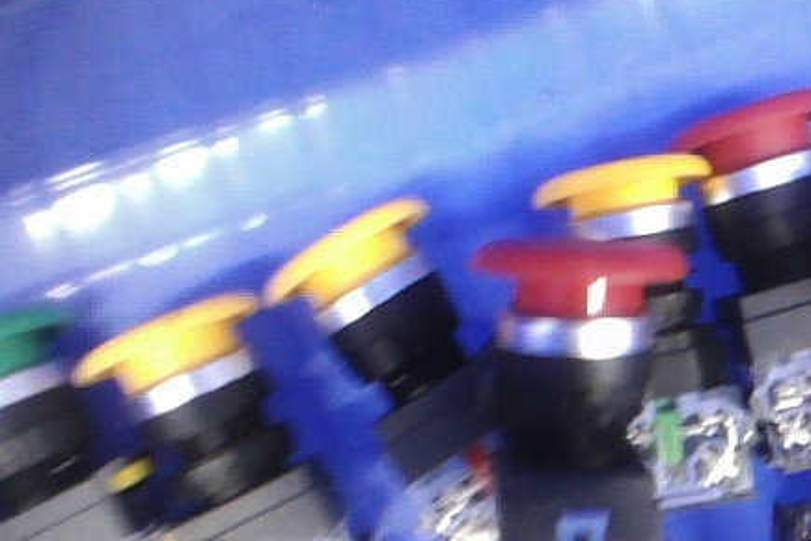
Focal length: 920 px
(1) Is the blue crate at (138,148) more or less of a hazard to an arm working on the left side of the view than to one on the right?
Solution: More
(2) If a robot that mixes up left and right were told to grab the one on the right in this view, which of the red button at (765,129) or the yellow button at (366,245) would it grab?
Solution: The yellow button
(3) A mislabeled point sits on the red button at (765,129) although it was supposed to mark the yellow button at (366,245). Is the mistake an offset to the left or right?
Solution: Right
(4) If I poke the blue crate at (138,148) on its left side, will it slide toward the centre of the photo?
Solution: Yes
